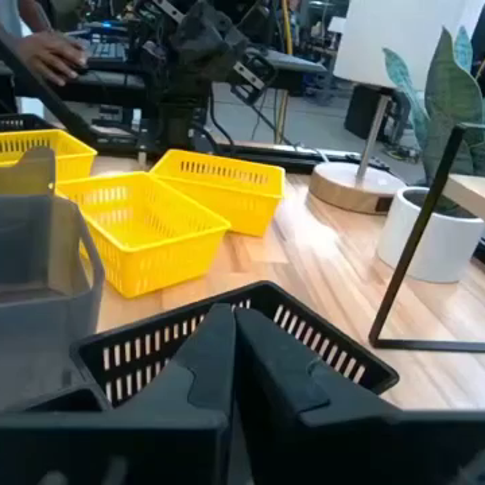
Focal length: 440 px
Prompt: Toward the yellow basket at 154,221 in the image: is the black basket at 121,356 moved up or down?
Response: up

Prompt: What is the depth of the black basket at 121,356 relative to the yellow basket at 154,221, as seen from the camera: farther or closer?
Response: closer

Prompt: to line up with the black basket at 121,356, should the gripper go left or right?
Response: left

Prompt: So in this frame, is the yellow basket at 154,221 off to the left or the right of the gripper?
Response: left

